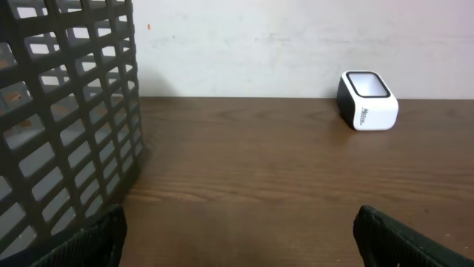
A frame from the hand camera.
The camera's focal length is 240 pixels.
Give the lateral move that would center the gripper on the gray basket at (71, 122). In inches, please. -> Approximately 5.3 inches to the left.
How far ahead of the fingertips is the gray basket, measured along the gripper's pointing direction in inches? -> About 4.2 inches along the axis.
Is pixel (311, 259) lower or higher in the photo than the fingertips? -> In the photo, pixel (311, 259) appears lower than the fingertips.
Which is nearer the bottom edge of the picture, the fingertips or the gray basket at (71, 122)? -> The fingertips are closer to the bottom edge than the gray basket at (71, 122).
